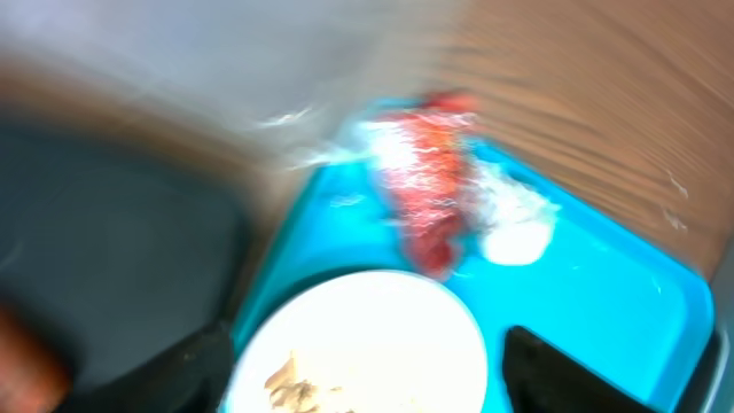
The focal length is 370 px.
**Question:** Range to the spot at pixel (279, 109)? In mm, please. Digits only.
**Answer:** 247

**Question:** Range to the spot at pixel (185, 286)? In mm, please. Digits only.
**Answer:** 244

**Question:** Range to the spot at pixel (45, 108)? In mm, please. Digits only.
**Answer:** 215

**Question:** Range to the spot at pixel (372, 321)? In mm, please. Digits only.
**Answer:** 275

**Question:** Range to the spot at pixel (133, 55)? In mm, please. Digits only.
**Answer:** 223

**Question:** Range to the spot at pixel (204, 233)? In mm, please. Digits only.
**Answer:** 244

**Question:** How far is the spot at pixel (276, 238) from me, looking through this camera? In mm, please. Digits only.
**Answer:** 257

